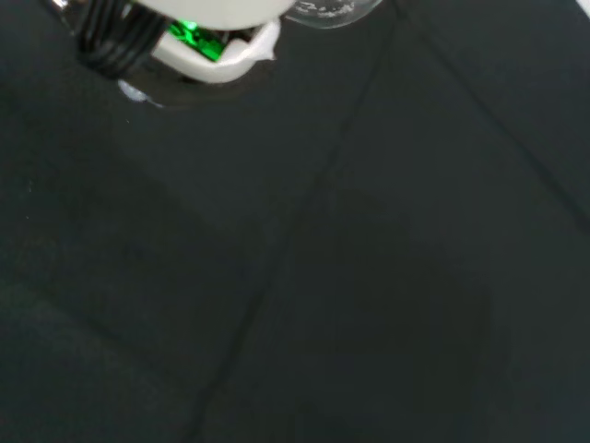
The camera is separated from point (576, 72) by 74.5 cm.
